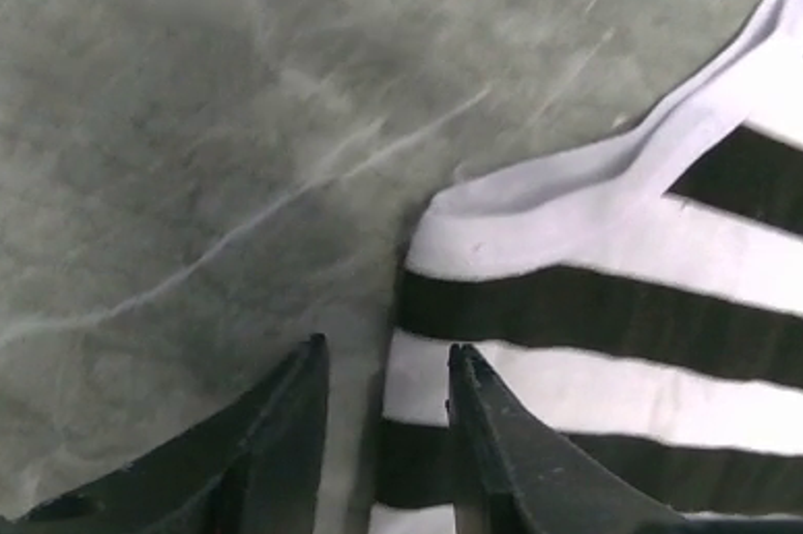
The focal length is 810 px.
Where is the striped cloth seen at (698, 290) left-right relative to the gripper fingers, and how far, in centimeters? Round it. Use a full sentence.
Centering the tool tip on the striped cloth seen at (698, 290) calls for a sideways translation of 7 cm right.
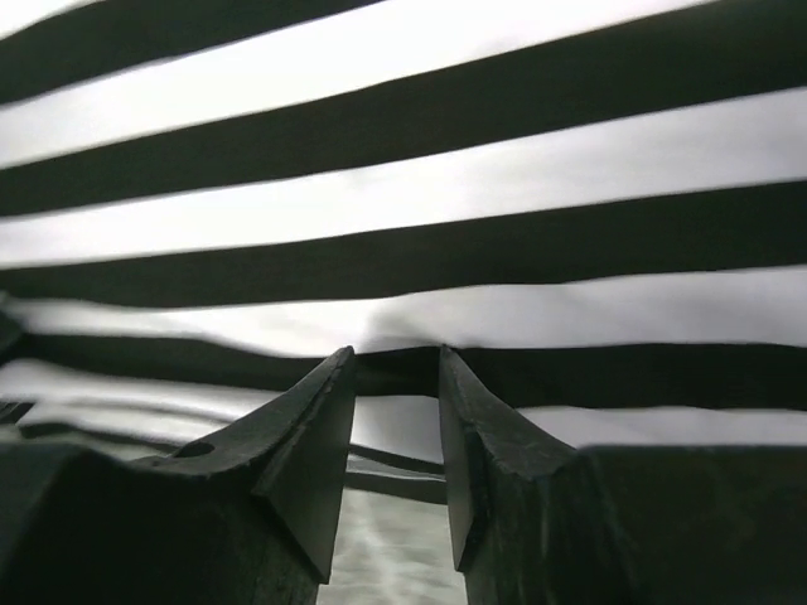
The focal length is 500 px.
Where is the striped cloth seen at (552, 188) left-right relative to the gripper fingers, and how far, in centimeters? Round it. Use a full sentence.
Centering the tool tip on the striped cloth seen at (552, 188) calls for a sideways translation of 4 cm right.
